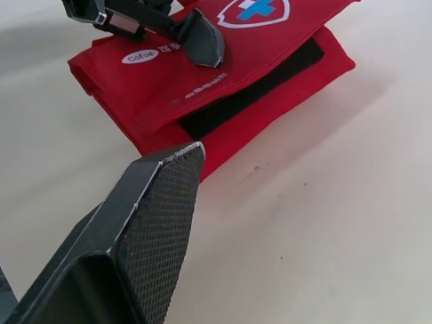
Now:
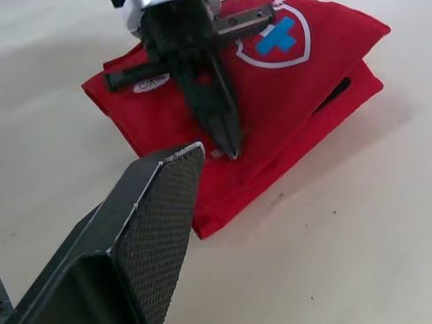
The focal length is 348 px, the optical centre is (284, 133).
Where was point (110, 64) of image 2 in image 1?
[98, 42]
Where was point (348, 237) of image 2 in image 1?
[318, 206]
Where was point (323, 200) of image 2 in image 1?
[296, 174]
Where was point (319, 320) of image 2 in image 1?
[288, 279]
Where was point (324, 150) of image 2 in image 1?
[300, 129]
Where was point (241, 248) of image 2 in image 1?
[218, 215]
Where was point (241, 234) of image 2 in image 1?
[218, 203]
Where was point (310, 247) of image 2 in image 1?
[283, 215]
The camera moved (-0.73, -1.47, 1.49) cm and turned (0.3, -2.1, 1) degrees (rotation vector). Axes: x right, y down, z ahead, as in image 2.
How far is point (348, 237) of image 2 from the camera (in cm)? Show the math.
Match in image 1: (318, 206)
Lens distortion: small
With the camera's turn undone = (318, 206) rotated by (-0.3, 2.1, -1) degrees = (332, 208)
Disparity in y = 208 - 237 = -29 px
Pixels from centre = 208 - 133 = 75 px
Depth = (focal length * move down - pixels from centre * move ahead) / disparity = (348 * (-1.47) - 75 * 1.49) / (-29) = (-511.56 - 111.75) / (-29) = -623.31 / (-29) = 21.5 cm
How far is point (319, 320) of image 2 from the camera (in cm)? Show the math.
Match in image 1: (288, 279)
Lens distortion: small
With the camera's turn undone = (288, 279) rotated by (-0.3, 2.1, -1) degrees = (303, 281)
Disparity in y = 281 - 320 = -39 px
Pixels from centre = 281 - 133 = 148 px
Depth = (focal length * move down - pixels from centre * move ahead) / disparity = (348 * (-1.47) - 148 * 1.49) / (-39) = (-511.56 - 220.52) / (-39) = -732.08 / (-39) = 18.8 cm
